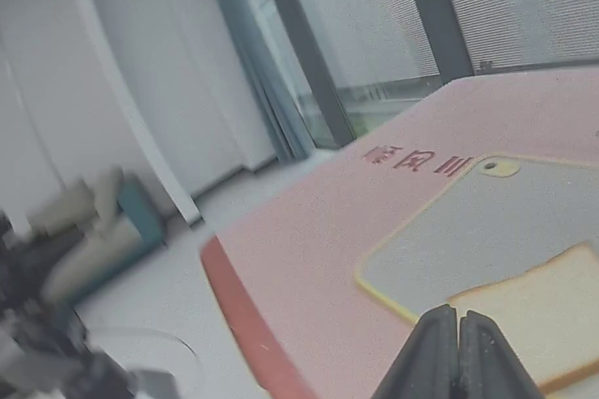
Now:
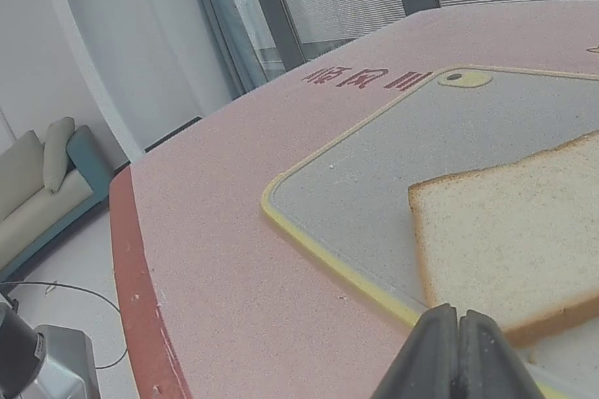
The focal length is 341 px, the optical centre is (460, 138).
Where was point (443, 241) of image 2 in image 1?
[491, 316]
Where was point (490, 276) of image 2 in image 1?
[519, 338]
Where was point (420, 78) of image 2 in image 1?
[462, 164]
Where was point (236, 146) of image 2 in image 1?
[320, 227]
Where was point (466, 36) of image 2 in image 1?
[496, 111]
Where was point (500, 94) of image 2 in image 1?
[526, 185]
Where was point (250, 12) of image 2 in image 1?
[287, 59]
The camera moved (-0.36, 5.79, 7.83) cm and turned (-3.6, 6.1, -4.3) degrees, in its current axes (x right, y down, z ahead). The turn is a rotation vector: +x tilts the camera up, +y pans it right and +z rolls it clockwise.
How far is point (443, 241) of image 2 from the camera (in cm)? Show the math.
In image 1: (491, 316)
Lens distortion: too large to triangulate
Estimated depth ~ 11.8 cm
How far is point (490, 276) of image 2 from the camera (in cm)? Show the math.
In image 1: (519, 338)
Lens distortion: too large to triangulate
Estimated depth ~ 10.2 cm
